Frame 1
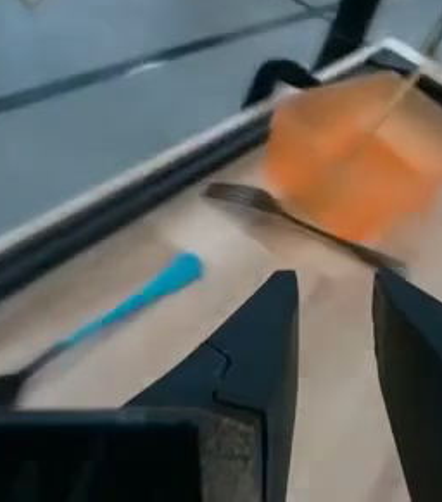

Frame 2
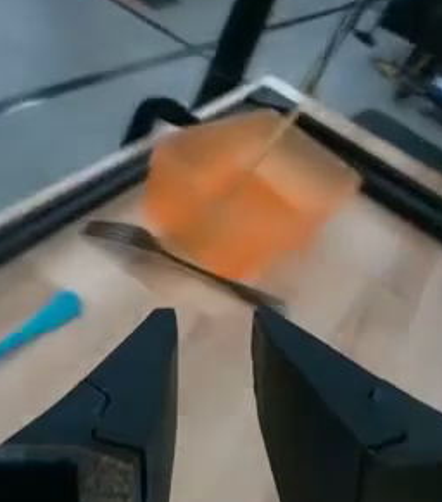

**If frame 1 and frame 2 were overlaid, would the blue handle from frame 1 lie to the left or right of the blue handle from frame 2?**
right

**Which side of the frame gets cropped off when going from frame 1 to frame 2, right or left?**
left

